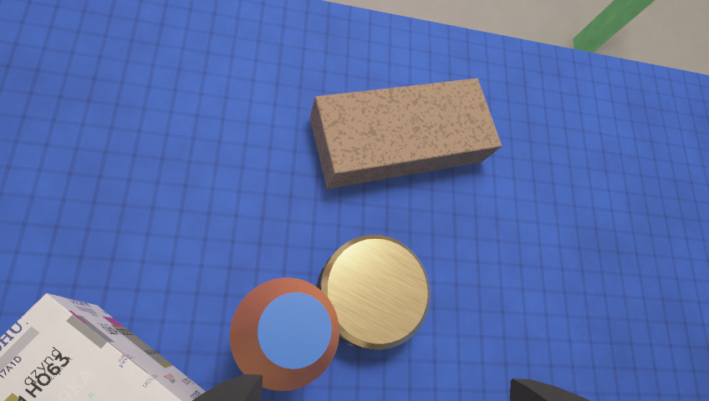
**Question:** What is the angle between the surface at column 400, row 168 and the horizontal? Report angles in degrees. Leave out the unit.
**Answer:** 90

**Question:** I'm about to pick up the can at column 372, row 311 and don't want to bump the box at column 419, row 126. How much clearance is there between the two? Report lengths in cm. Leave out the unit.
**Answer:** 5.1

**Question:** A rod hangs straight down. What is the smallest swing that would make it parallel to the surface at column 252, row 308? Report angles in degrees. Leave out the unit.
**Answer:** 24

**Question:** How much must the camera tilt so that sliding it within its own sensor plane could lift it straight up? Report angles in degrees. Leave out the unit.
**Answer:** 69

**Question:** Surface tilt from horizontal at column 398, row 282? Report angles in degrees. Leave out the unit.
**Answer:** 0

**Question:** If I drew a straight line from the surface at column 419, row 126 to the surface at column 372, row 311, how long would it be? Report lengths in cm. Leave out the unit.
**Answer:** 15.8

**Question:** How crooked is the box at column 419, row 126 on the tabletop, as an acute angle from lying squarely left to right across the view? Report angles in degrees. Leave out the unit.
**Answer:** 14

